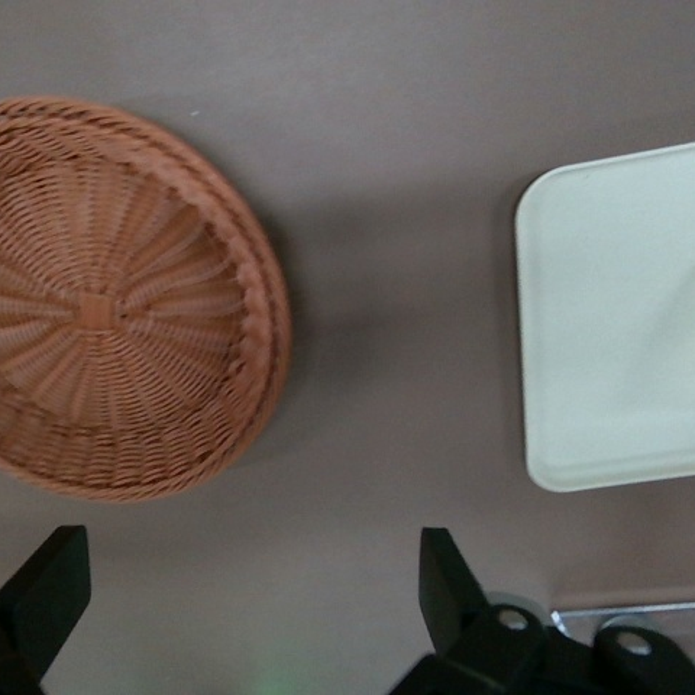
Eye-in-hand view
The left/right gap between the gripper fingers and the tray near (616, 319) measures 252 mm to the right.
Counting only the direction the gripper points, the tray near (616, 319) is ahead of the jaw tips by 268 mm.
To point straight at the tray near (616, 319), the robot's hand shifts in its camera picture up.
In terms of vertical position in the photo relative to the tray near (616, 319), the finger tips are further down.
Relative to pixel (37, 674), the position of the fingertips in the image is higher.
